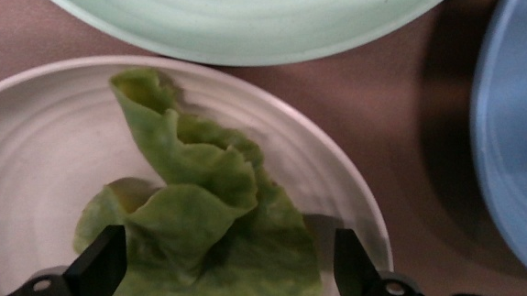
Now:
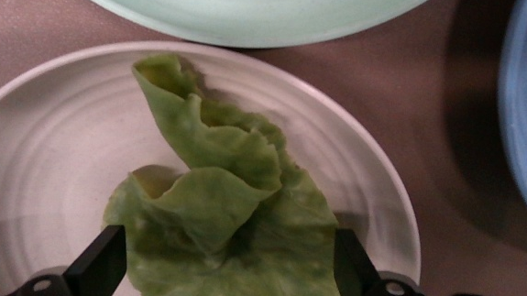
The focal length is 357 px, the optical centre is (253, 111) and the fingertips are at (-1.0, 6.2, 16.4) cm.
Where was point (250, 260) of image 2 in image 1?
[225, 277]
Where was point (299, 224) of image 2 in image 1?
[274, 241]
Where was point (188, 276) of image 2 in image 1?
[161, 292]
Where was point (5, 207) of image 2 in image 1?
out of view
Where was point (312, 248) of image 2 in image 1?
[288, 266]
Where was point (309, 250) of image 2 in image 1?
[284, 268]
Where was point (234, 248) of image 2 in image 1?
[208, 265]
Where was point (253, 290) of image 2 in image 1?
out of view
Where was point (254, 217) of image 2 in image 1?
[229, 234]
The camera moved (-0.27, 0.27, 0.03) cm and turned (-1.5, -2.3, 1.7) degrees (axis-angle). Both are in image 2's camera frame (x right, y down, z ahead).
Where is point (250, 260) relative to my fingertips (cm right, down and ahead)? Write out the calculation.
Match in image 1: (225, 277)
Lens distortion: small
With the camera's turn undone = (225, 277) rotated by (1.5, 2.3, -1.7) degrees = (244, 266)
Parallax in x = 244 - 250 = -6 px, too small to triangulate
Depth by eye: about 16.1 cm
Right of the camera = (x - centre x) * depth / focal length = (250 - 253) * 16.1 / 357 = -0.1 cm
Down from the camera = (y - centre y) * depth / focal length = (260 - 111) * 16.1 / 357 = 6.7 cm
From the fingertips = (right, down, depth) - fingertips = (-0.1, 6.7, 16.1) - (-1.0, 6.2, 16.4) = (0.9, 0.5, -0.3) cm
Between the fingers? yes
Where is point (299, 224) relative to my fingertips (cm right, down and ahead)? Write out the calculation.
Match in image 1: (274, 241)
Lens distortion: small
With the camera's turn undone = (274, 241) rotated by (1.5, 2.3, -1.7) degrees = (292, 230)
Parallax in x = 292 - 299 = -7 px, too small to triangulate
Depth by eye: about 14.8 cm
Right of the camera = (x - centre x) * depth / focal length = (299 - 253) * 14.8 / 357 = 1.9 cm
Down from the camera = (y - centre y) * depth / focal length = (224 - 111) * 14.8 / 357 = 4.7 cm
From the fingertips = (right, down, depth) - fingertips = (1.9, 4.7, 14.8) - (-1.0, 6.2, 16.4) = (2.9, -1.5, -1.6) cm
Between the fingers? maybe
